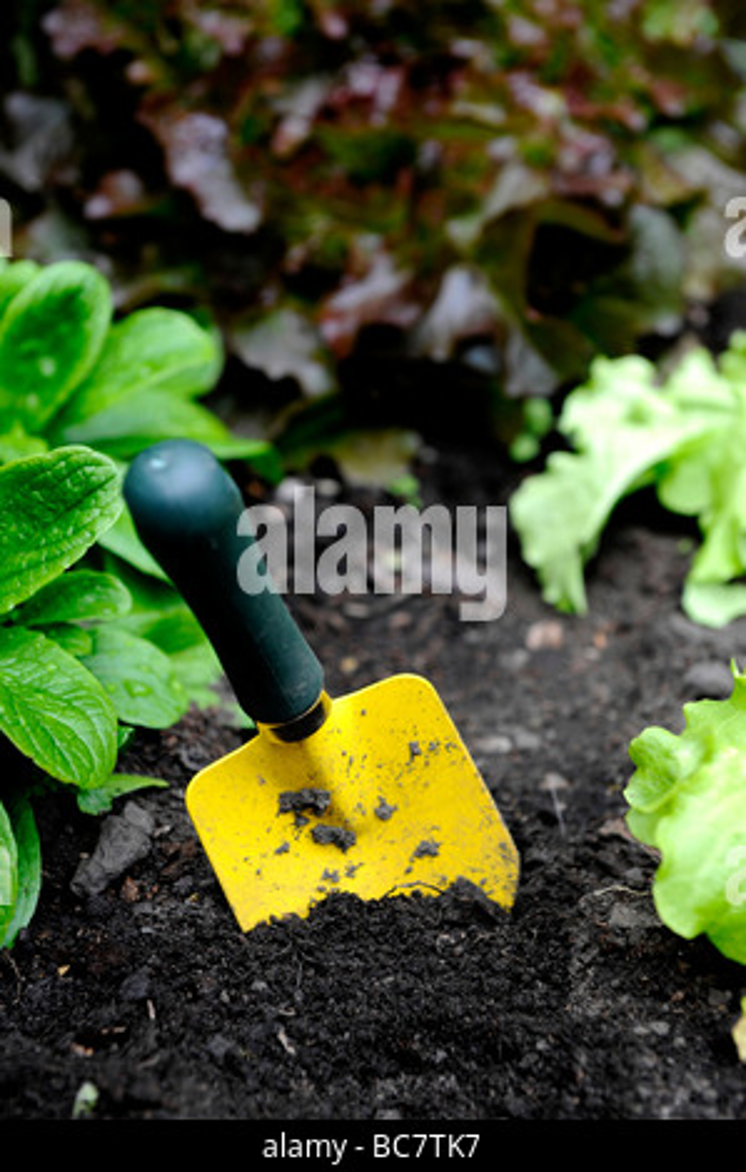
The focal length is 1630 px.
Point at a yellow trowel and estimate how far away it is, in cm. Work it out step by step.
Pixel: (310, 744)
Edges: (135, 460), (430, 893)
Span in the image = √((430 - 135)² + (893 - 460)²) = 524 px
True span ≈ 19.6 cm
Depth = focal length · true span / span in the image = 1630 · 19.6 / 524 = 61.0 cm
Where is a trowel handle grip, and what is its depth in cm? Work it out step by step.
Pixel: (223, 577)
Edges: (153, 447), (298, 716)
Span in the image = √((298 - 153)² + (716 - 447)²) = 306 px
True span ≈ 10.0 cm
Depth = focal length · true span / span in the image = 1630 · 10.0 / 306 = 53.3 cm
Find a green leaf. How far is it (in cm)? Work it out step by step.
Pixel: (145, 425)
Edges: (61, 432), (218, 420)
Span in the image = √((218 - 61)² + (432 - 420)²) = 157 px
True span ≈ 7.2 cm
Depth = focal length · true span / span in the image = 1630 · 7.2 / 157 = 74.8 cm
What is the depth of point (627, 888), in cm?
60.9
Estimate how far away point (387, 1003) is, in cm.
57.0
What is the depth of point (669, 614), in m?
0.84
